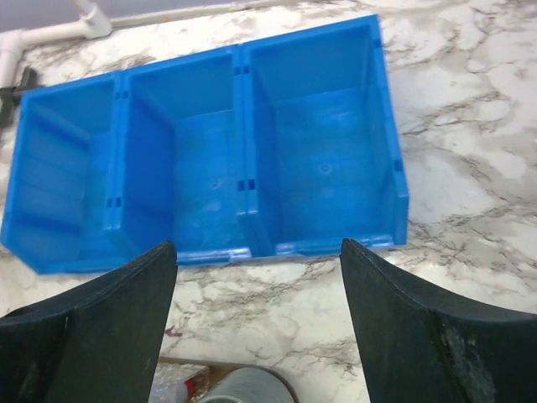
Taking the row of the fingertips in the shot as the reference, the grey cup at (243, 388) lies below it.
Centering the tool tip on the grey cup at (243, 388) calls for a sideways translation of 2.0 cm left.
